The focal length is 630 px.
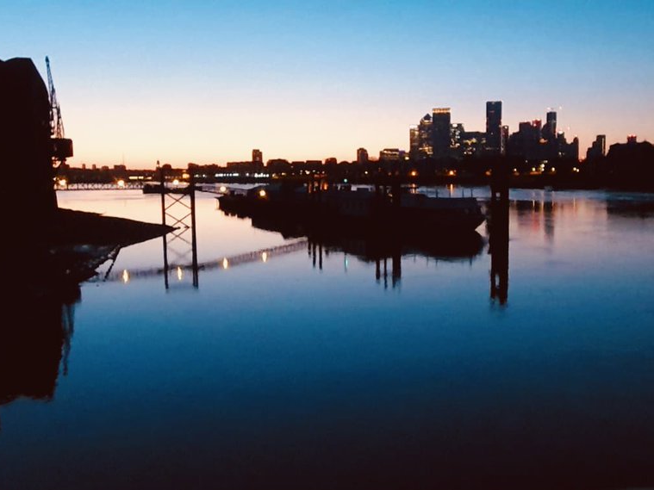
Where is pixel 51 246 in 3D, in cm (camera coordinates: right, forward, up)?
(-1754, 4113, -11)

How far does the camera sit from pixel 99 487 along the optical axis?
1178 centimetres

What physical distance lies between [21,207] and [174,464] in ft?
151

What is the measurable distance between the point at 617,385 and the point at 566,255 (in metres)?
29.6

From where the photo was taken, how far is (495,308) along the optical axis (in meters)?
27.4

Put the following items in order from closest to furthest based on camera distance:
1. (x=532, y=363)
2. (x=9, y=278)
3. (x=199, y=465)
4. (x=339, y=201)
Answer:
(x=199, y=465)
(x=532, y=363)
(x=9, y=278)
(x=339, y=201)

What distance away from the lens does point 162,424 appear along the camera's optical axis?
14798mm

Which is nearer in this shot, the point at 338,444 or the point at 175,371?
the point at 338,444

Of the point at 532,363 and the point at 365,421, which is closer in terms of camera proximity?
the point at 365,421

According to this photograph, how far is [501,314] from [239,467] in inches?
649

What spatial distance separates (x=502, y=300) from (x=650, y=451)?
1678 centimetres

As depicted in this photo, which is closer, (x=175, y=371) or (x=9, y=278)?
(x=175, y=371)

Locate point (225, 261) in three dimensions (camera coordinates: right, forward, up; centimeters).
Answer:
(-726, 4569, -118)

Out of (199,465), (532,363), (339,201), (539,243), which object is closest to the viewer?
(199,465)

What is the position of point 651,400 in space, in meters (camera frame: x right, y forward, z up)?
(8.05, 15.25, -3.87)

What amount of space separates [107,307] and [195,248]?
63.9 feet

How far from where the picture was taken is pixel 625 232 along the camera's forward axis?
57723mm

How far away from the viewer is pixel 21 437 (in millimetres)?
14246

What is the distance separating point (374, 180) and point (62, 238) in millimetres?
27217

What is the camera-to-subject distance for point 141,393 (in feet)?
56.2

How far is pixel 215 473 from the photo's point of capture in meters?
12.2

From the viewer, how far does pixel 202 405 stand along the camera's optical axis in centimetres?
1612

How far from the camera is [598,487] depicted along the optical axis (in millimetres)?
10895
